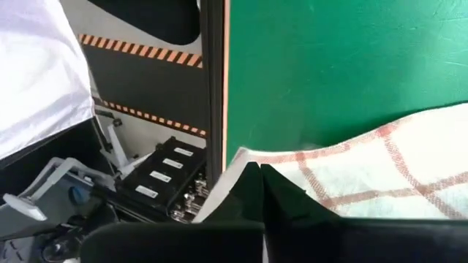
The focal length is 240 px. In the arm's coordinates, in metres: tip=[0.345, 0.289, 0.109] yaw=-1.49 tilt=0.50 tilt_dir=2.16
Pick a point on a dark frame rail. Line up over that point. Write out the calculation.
Dark frame rail: at (213, 88)
Spot straight below the gripper: (308, 87)
Offset right in the image ≈ -0.088 m
Offset up in the image ≈ -0.017 m
Image right, in the arm's axes = (cos(yaw), sin(yaw)) = (cos(-1.49), sin(-1.49)) = (0.081, -0.997)
Image up, in the arm's axes = (-sin(yaw), cos(yaw)) = (0.997, 0.081)
Move = offset right × image right + offset up × image up = -0.088 × (0.081, -0.997) + (-0.017) × (0.997, 0.081) = (-0.024, 0.086) m
Goal = tip + move = (0.345, 0.289) + (-0.024, 0.086) = (0.321, 0.375) m
Distance to move = √((-0.024)² + 0.086²) = 0.089 m
Already lined up (within 0.02 m)? 0.089 ≥ 0.02, so no
